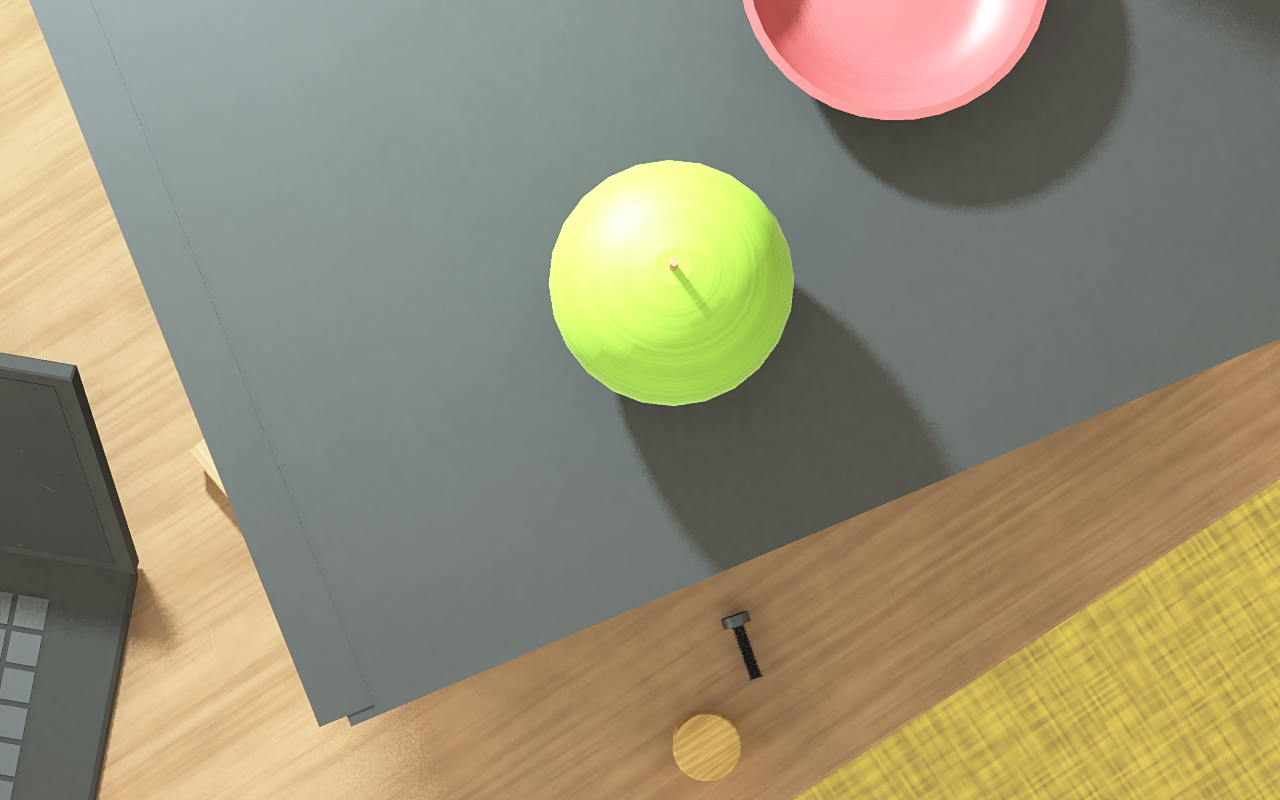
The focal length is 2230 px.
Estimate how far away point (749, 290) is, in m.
0.62
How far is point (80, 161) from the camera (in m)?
1.19
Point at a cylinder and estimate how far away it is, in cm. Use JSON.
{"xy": [706, 745], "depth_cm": 113.8}
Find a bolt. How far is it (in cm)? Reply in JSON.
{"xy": [743, 641], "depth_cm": 116.0}
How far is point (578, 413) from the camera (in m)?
0.68
